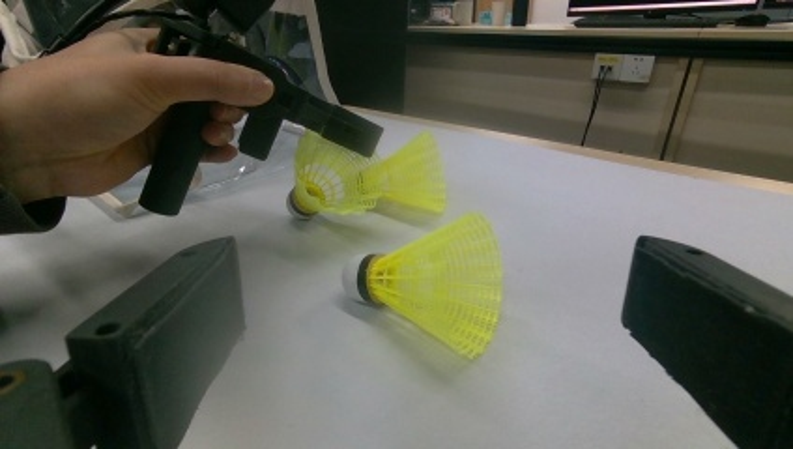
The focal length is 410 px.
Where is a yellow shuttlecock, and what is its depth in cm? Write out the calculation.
Pixel: (453, 298)
Endpoints: (409, 318), (464, 216)
Size in the image = sqrt((464 - 409)^2 + (318 - 216)^2) = 116 px
Actual size: about 5.6 cm
Distance = focal length * actual size / size in the image = 410 * 5.6 / 116 = 19.8 cm
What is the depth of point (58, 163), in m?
0.196
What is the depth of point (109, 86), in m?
0.182
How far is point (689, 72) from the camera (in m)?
1.234
